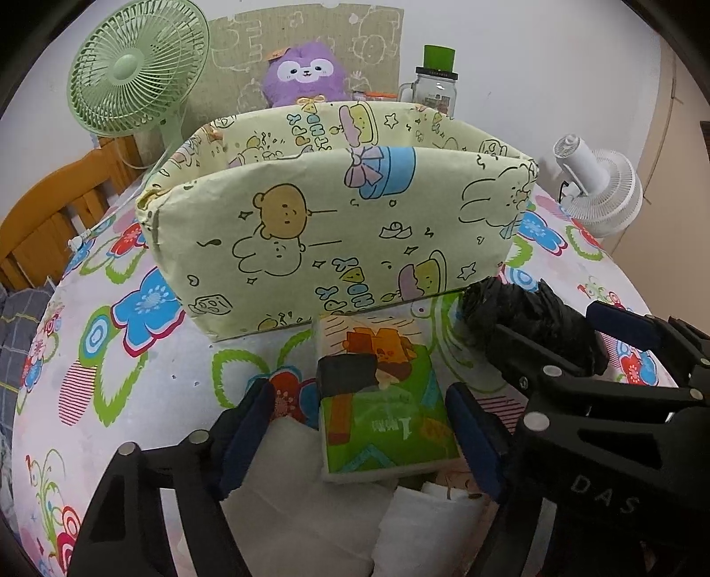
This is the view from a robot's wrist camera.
| Euclidean distance the flowered tablecloth at (133,355) to the pale yellow cartoon-print fabric bin at (337,230) | 16.3 centimeters |
| distance from camera to the green-and-orange soft tissue pack at (382,399) | 9.8 centimeters |
| the flowered tablecloth at (133,355) distance to camera | 13.9 centimeters |
| line length the green-and-orange soft tissue pack at (382,399) to the surface at (587,312) | 14.9 centimeters |
| distance between the surface at (452,485) and the surface at (417,527) | 3.2 centimeters |
